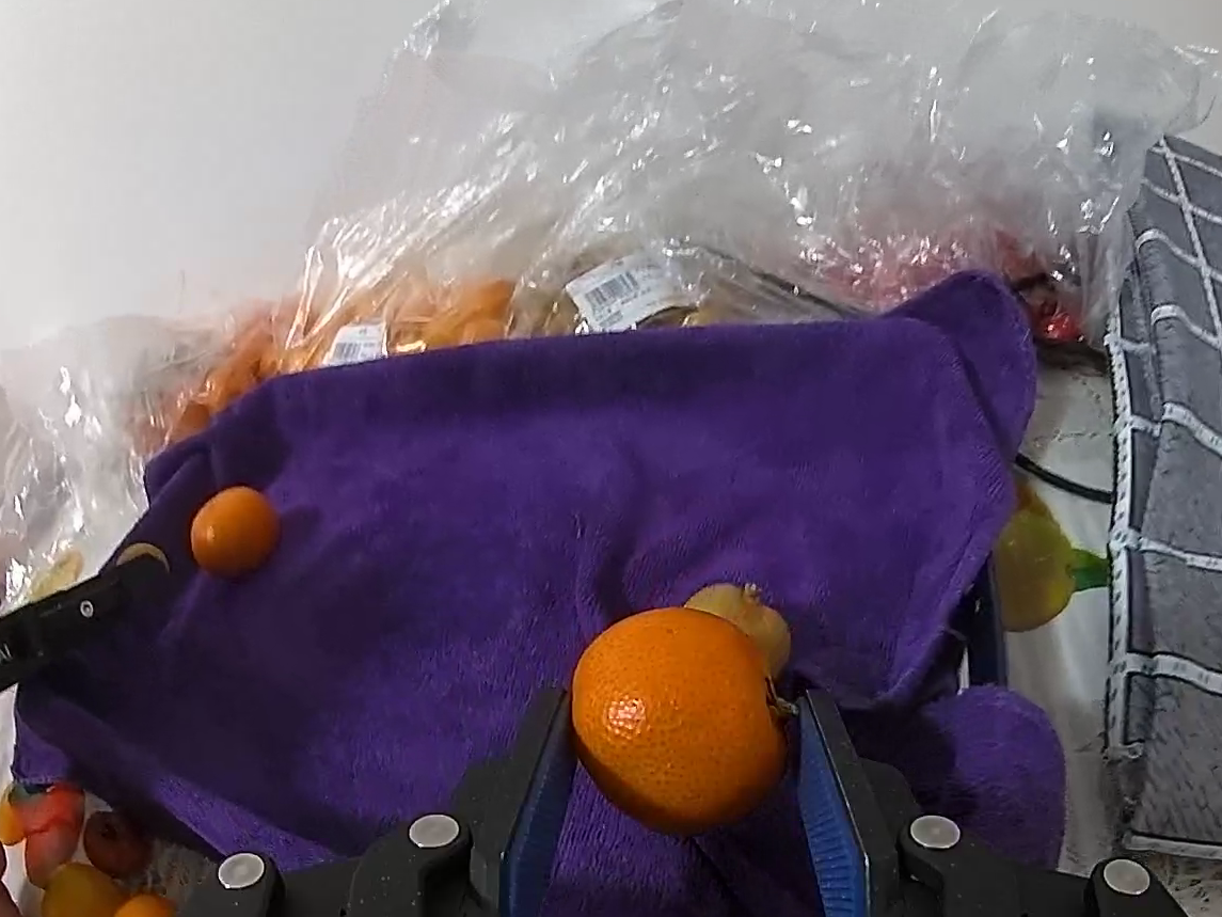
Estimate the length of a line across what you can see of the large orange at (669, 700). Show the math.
Actual span ~ 4.0 cm
Opposite edges: (648, 612), (703, 833)
Span in the image = sqrt((703 - 648)**2 + (833 - 612)**2) = 228 px
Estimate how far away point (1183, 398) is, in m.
0.153
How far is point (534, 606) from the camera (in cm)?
19.2
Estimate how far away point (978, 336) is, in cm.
20.6
